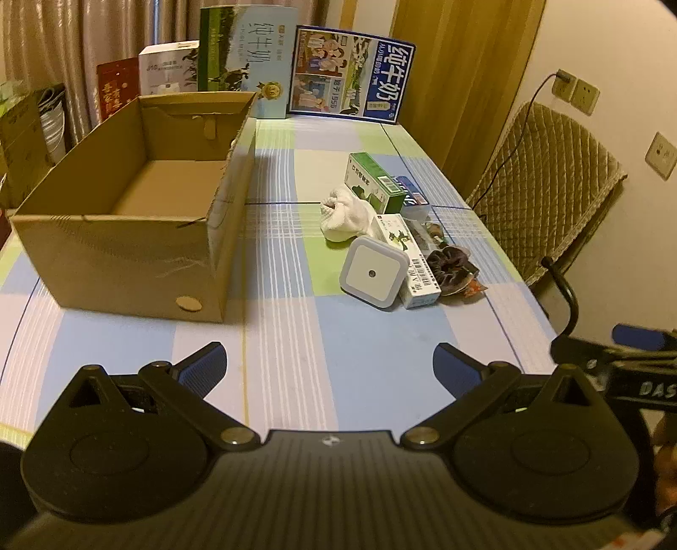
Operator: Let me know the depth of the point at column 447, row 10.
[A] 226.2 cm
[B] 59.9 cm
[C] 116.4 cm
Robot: B
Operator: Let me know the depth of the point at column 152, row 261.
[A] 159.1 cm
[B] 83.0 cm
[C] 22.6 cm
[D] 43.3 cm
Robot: C
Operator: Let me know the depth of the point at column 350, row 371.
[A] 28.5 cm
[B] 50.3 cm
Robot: A
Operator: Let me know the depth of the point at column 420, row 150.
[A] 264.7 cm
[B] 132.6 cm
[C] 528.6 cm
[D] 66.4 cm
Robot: D
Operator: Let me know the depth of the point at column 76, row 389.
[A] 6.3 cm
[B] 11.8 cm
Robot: A
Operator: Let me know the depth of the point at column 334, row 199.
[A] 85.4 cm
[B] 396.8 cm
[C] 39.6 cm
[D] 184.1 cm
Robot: C
